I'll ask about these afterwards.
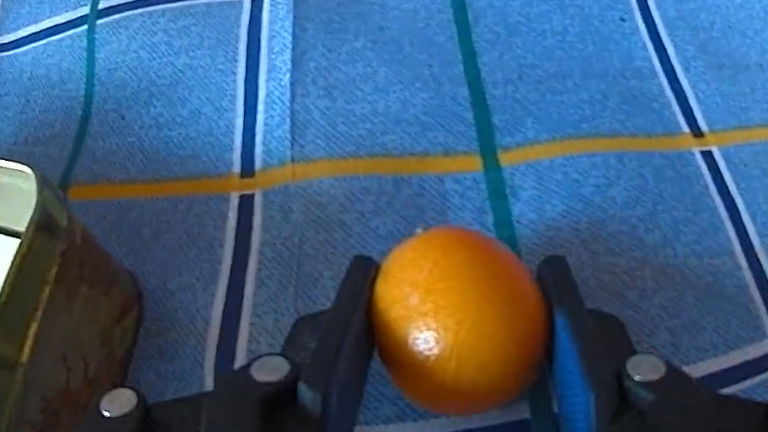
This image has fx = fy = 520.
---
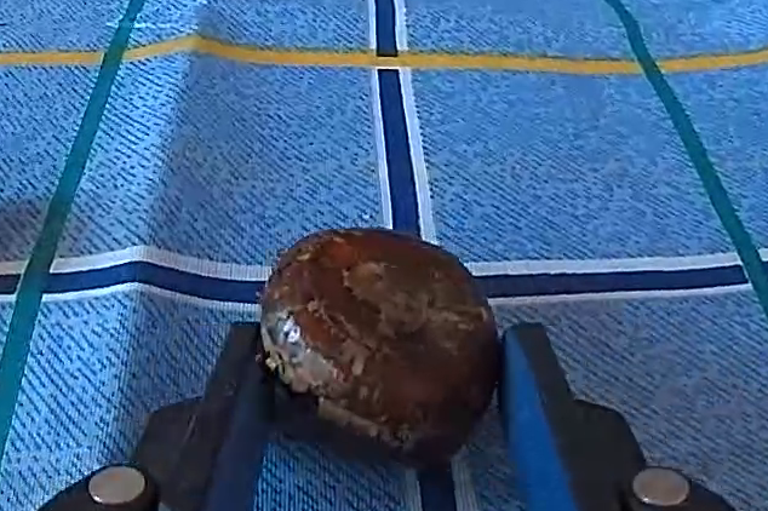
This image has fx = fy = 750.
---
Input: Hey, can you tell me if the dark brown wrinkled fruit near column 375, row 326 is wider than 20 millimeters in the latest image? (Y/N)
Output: Y
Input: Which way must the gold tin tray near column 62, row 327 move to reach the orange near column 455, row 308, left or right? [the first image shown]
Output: right
